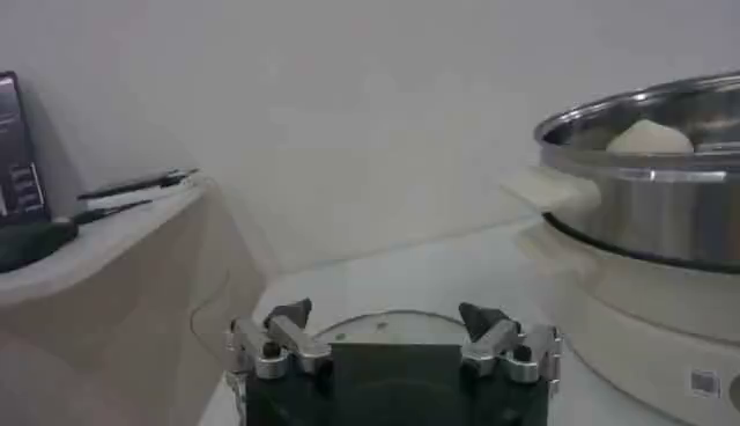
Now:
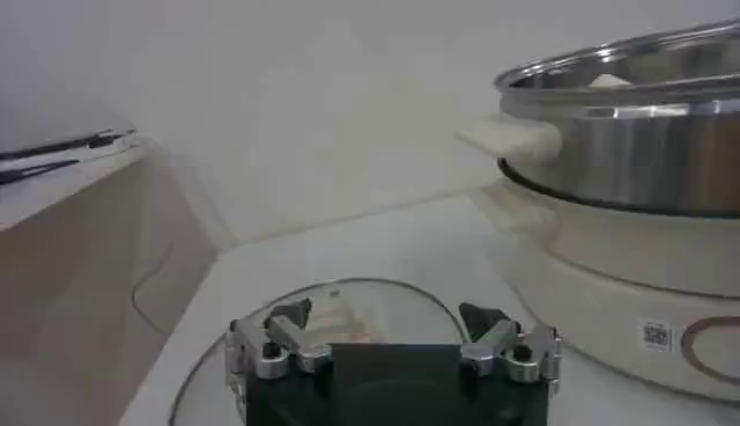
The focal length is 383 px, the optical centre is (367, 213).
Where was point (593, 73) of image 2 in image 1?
[631, 118]
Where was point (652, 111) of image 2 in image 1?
[690, 176]
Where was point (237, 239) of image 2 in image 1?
[285, 268]
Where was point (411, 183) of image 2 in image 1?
[450, 215]
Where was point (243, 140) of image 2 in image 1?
[292, 177]
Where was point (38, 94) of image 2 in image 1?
[118, 140]
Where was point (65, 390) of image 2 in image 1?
[127, 406]
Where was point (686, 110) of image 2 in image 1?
[723, 177]
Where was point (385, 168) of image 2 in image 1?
[426, 201]
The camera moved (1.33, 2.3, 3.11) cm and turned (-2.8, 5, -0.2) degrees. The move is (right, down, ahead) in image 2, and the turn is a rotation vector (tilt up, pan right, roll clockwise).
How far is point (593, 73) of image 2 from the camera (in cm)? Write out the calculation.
Same point in image 1: (631, 118)
Lens distortion: small
Without the rotation = (631, 118) rotated by (2.8, -5, 0.2) degrees = (588, 104)
Shift in y = 104 - 73 = 31 px
Pixels from centre = 104 - 213 = -109 px
Depth = (focal length * move down - pixels from centre * move ahead) / shift = (383 * 2.3 - (-109) * 3.11) / 31 = (880.9 - (-338.99)) / 31 = 1219.89 / 31 = 39.4 cm
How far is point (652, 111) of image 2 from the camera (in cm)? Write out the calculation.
Same point in image 1: (690, 176)
Lens distortion: small
Without the rotation = (690, 176) rotated by (2.8, -5, 0.2) degrees = (638, 161)
Shift in y = 161 - 111 = 50 px
Pixels from centre = 161 - 213 = -52 px
Depth = (focal length * move down - pixels from centre * move ahead) / shift = (383 * 2.3 - (-52) * 3.11) / 50 = (880.9 - (-161.72)) / 50 = 1042.62 / 50 = 20.9 cm
